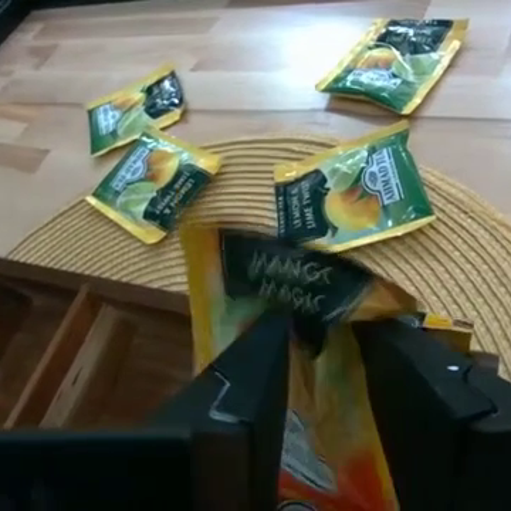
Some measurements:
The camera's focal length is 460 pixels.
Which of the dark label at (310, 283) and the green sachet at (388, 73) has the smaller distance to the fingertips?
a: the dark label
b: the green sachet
a
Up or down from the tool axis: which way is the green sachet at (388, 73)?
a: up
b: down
a
